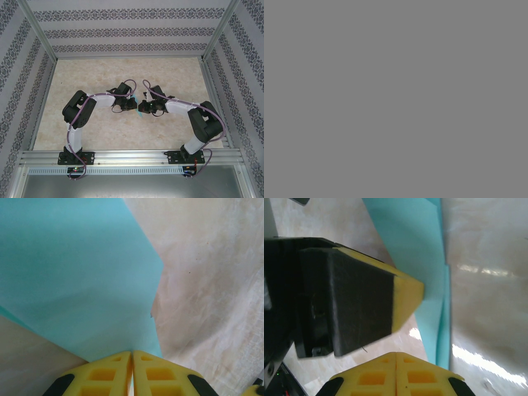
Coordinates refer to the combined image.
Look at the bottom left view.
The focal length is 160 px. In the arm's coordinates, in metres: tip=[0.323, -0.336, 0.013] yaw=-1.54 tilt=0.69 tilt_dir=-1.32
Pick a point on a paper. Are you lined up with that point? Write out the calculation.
Paper: at (82, 272)
Going straight down, the gripper lands at: (130, 357)
Gap right in the image: about -0.024 m
Gap up in the image: about 0.052 m
Image right, in the arm's axes = (cos(yaw), sin(yaw)) = (cos(-1.54), sin(-1.54)) = (0.031, -1.000)
Image up, in the arm's axes = (-sin(yaw), cos(yaw)) = (1.000, 0.031)
Move = gap right * image right + gap up * image up = -0.024 * (0.031, -1.000) + 0.052 * (1.000, 0.031) = (0.051, 0.026) m
Target = tip + move = (0.323, -0.336) + (0.051, 0.026) = (0.374, -0.310) m
Length of the move = sqrt(0.051^2 + 0.026^2) = 0.057 m
Lined up (within 0.02 m)? 0.057 >= 0.02, so no
